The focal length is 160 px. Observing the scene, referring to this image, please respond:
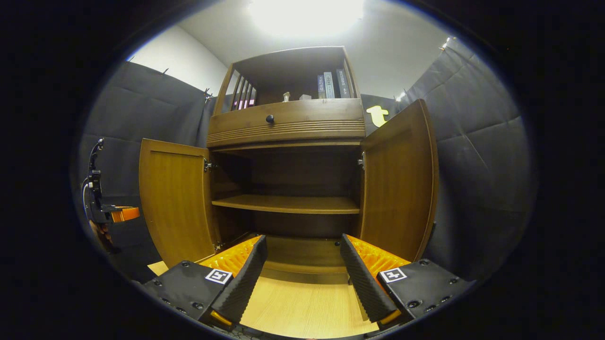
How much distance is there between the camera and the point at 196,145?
99.8 centimetres

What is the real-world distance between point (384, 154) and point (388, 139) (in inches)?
1.63

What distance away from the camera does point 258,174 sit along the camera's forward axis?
0.795 m

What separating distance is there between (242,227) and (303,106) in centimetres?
70.5

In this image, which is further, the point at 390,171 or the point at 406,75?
the point at 406,75

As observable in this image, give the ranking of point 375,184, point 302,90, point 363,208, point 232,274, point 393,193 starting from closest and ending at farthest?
point 232,274 → point 393,193 → point 375,184 → point 363,208 → point 302,90

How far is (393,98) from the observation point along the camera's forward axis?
1173 millimetres

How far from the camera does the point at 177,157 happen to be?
367 millimetres

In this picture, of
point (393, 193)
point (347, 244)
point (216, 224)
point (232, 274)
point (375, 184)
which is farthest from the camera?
point (216, 224)

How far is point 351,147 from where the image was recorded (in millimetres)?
447

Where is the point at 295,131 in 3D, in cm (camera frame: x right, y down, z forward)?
(-2.4, -14.0, 43.5)

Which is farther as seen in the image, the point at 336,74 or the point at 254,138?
the point at 336,74

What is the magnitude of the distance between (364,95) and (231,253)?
157.8 centimetres

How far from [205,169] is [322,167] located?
53.6 centimetres

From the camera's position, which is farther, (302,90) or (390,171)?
(302,90)

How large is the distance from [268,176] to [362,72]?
156.6 centimetres

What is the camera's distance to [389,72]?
1.146 metres

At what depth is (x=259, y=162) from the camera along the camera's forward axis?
2.599ft

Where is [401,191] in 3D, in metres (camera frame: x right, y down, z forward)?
(0.154, 0.033, 0.204)

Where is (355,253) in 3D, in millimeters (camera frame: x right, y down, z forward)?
(42, 73, 101)

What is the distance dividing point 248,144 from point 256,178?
369 mm

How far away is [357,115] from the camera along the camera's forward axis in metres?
0.406

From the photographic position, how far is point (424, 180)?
0.141 m
